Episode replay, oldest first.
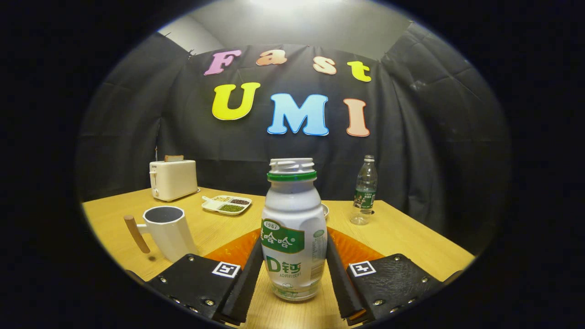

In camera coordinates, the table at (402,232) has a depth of 11 in.
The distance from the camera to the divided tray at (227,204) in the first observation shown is 18 in.
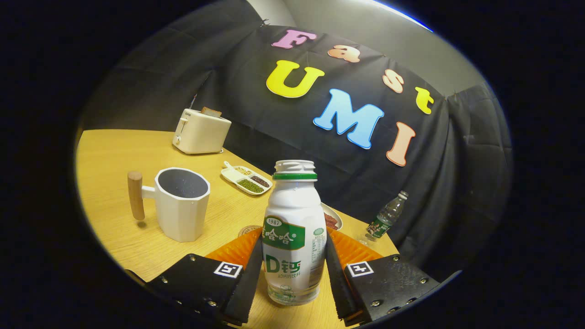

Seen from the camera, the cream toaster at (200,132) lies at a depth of 17 in.
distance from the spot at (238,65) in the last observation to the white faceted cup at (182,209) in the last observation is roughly 41 in
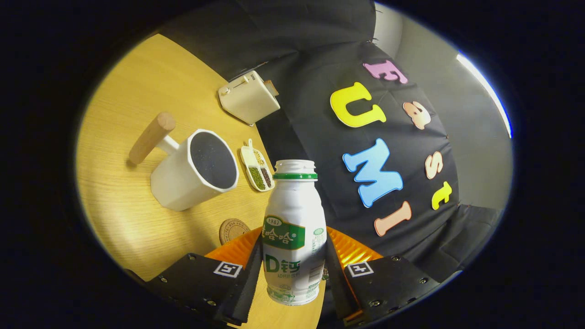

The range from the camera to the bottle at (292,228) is 4 in.
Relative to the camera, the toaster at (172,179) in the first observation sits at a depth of 17 in.
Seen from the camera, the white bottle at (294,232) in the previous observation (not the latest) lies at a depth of 4 in.
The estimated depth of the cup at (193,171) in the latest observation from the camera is 4 in.
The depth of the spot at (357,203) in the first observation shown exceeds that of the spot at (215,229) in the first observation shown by 4 in.
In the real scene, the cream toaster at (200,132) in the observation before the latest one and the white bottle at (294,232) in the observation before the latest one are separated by 20 in, point to point.
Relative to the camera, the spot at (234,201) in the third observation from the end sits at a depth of 19 in.
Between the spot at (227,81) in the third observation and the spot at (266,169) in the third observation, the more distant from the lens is the spot at (227,81) in the third observation.
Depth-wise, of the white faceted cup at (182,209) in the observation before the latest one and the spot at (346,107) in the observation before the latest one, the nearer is the white faceted cup at (182,209) in the observation before the latest one.
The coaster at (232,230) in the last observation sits 9 in from the camera.
